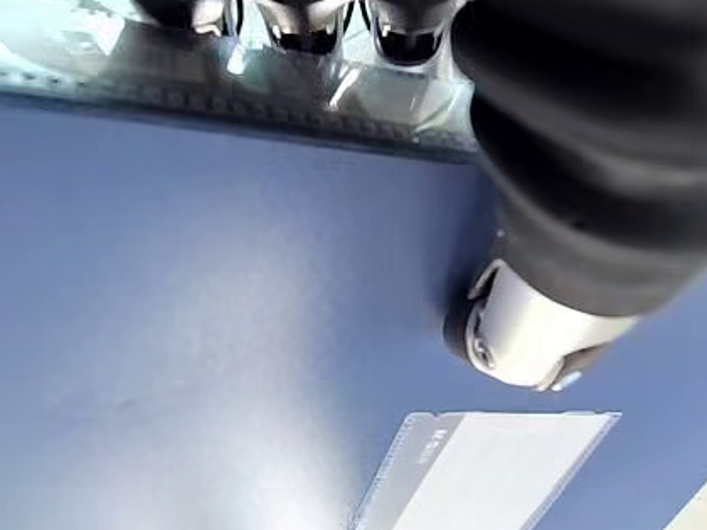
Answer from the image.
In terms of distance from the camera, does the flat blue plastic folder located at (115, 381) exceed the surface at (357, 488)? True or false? False.
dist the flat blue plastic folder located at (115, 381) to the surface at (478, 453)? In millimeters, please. About 98 millimeters.
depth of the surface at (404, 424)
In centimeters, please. About 12.6 centimeters.
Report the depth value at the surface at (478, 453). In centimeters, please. About 14.5 centimeters.
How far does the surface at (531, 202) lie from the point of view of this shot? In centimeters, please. About 7.1 centimeters.
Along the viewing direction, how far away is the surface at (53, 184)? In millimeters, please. About 78 millimeters.
